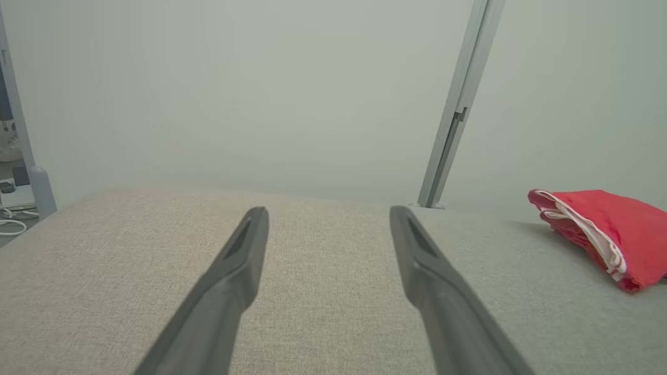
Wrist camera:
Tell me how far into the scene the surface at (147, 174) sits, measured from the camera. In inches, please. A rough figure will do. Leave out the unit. 29
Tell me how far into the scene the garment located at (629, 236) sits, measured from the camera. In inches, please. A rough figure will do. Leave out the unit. 15
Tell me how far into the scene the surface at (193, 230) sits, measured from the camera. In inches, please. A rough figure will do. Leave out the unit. 14
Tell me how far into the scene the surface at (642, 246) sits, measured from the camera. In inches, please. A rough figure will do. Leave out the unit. 15
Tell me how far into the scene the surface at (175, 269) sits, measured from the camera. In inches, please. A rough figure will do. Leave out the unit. 11
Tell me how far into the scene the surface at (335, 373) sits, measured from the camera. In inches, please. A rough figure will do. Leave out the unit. 8
